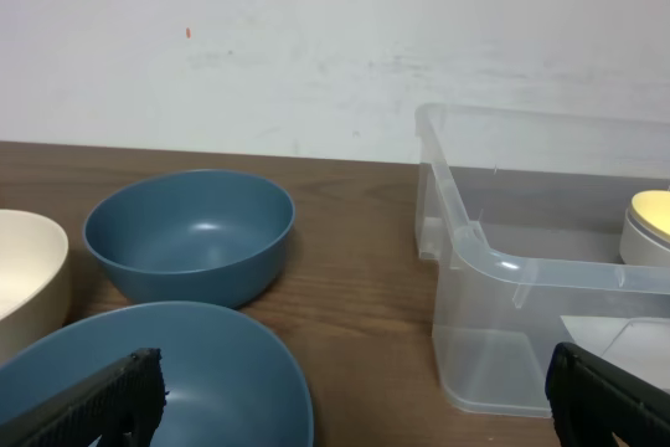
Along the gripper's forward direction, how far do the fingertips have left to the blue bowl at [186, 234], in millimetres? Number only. 288
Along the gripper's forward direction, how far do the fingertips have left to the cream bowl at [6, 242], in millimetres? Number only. 211
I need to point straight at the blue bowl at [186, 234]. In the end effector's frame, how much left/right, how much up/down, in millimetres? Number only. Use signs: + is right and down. -162, 115
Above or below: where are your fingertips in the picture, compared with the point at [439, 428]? above
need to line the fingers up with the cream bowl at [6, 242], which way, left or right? left
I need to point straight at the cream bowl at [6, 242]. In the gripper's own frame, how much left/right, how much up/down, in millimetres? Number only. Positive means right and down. -275, 83
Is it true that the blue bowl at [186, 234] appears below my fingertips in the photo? no
